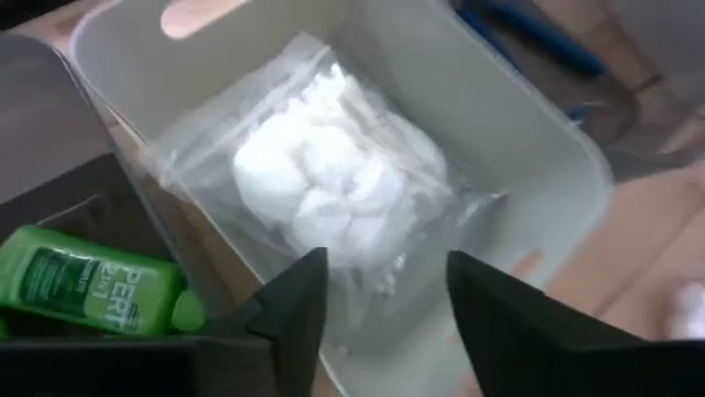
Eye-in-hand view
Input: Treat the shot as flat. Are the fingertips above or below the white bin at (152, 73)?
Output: Below.
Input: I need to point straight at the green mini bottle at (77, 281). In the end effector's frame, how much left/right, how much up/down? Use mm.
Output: Left by 133 millimeters, down by 31 millimeters.
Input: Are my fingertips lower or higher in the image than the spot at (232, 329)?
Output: Higher.
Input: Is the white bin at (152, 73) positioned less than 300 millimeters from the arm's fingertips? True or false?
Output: True.
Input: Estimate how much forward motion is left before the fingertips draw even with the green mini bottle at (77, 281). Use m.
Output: 0.037 meters.
